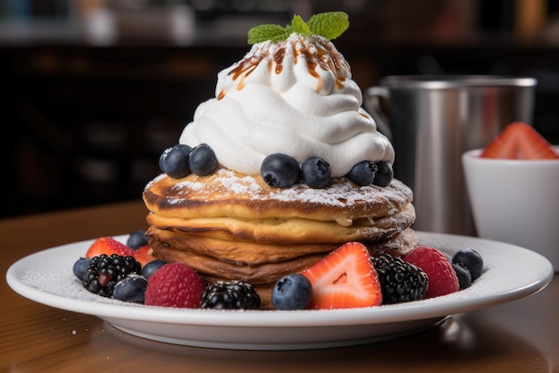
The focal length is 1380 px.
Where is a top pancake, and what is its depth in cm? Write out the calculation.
Pixel: (271, 200)
Edge pixels: (143, 195), (411, 200)
Size in the image = √((411 - 143)² + (200 - 195)²) = 268 px
True size ≈ 11.9 cm
Depth = focal length × true size / size in the image = 1380 × 11.9 / 268 = 61.3 cm
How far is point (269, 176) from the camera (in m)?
0.605
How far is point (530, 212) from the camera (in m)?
0.732
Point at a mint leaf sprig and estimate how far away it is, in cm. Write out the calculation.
Pixel: (302, 28)
Edge pixels: (248, 36), (348, 21)
Size in the image = √((348 - 248)² + (36 - 21)²) = 101 px
True size ≈ 5.0 cm
Depth = focal length × true size / size in the image = 1380 × 5.0 / 101 = 68.3 cm
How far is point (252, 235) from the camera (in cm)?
60.0
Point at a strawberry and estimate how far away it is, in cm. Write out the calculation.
Pixel: (345, 279)
Edge pixels: (312, 285), (376, 273)
Size in the image = √((376 - 312)² + (285 - 273)²) = 65 px
True size ≈ 2.7 cm
Depth = focal length × true size / size in the image = 1380 × 2.7 / 65 = 57.3 cm
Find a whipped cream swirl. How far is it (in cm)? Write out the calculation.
Pixel: (287, 110)
Edge pixels: (198, 106), (370, 115)
Size in the image = √((370 - 198)² + (115 - 106)²) = 172 px
True size ≈ 8.0 cm
Depth = focal length × true size / size in the image = 1380 × 8.0 / 172 = 64.2 cm
